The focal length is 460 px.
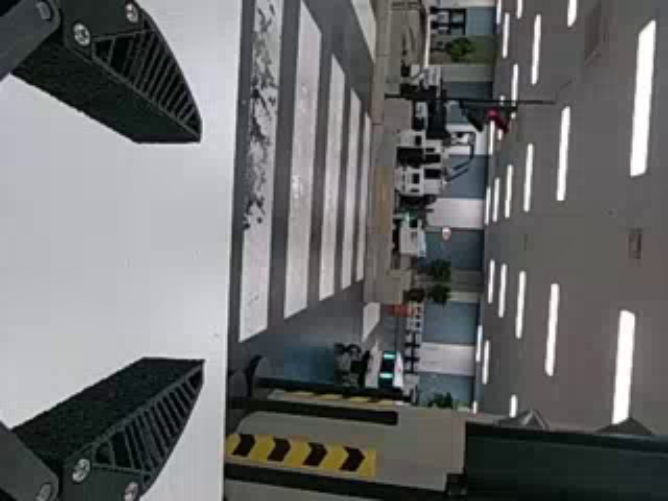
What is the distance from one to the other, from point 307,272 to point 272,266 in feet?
2.670

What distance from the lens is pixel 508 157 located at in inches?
414.60

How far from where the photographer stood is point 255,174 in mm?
2598

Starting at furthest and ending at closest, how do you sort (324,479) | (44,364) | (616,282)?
(616,282), (324,479), (44,364)

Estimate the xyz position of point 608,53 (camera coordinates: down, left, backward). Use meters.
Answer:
(-2.101, -2.915, -4.579)

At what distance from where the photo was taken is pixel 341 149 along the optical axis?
4.627 metres

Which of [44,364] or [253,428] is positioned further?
[253,428]

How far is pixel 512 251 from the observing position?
946.4 centimetres

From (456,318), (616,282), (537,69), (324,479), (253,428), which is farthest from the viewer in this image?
(456,318)

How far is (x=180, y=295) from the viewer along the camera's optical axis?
53.2 centimetres

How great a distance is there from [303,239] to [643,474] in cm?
266.7

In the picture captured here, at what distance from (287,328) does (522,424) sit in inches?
77.72

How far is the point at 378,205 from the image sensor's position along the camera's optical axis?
706.9 centimetres

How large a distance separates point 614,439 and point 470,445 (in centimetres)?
45.9

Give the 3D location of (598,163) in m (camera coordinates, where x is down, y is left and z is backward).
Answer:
(-0.937, -2.850, -4.679)

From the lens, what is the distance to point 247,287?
258.7 cm

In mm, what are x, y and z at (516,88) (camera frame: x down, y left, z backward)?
(-3636, -4098, -9859)

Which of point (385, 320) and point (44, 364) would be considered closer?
point (44, 364)

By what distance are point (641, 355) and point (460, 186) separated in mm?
10135

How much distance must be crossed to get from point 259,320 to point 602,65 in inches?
181.70

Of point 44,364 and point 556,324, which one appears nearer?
point 44,364

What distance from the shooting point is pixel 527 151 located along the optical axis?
864.0 centimetres

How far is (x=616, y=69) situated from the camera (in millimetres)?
4325
